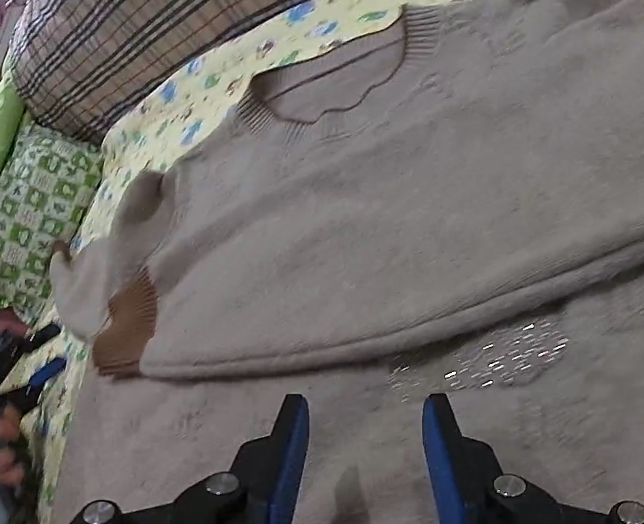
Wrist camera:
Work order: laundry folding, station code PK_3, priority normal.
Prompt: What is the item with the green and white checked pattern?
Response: It looks like a pillow or cushion.

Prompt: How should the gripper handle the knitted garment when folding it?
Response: Grip the fabric gently, without snagging it.

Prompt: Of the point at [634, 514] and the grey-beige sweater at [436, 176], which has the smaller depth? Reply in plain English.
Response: That would be the point at [634, 514].

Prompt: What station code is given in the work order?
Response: PK_3

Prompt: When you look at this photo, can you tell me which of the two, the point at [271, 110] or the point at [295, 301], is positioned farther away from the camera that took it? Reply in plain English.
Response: The point at [271, 110] is the more distant one.

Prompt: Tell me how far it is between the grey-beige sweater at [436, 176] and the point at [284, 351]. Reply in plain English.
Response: roughly 11.0 cm

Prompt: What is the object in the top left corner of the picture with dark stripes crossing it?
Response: It is a tan plaid piece of bedding, likely a pillow or cushion.

